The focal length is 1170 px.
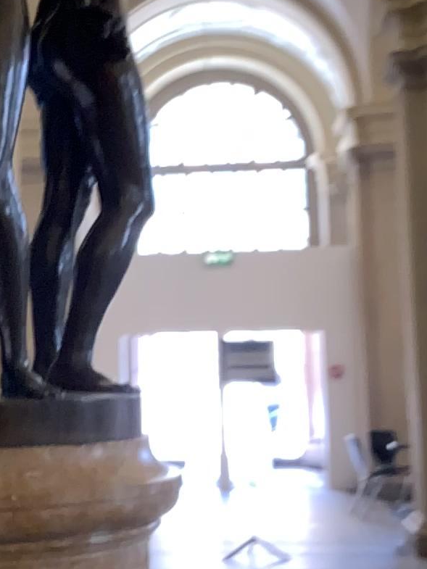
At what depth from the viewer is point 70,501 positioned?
1.36 m

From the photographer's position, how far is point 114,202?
163 cm

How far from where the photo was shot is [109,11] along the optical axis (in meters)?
1.54

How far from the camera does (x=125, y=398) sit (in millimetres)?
1537

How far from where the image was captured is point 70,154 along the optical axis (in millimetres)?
1700

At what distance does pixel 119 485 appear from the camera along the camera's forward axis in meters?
1.41

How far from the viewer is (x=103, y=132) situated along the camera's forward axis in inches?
64.0
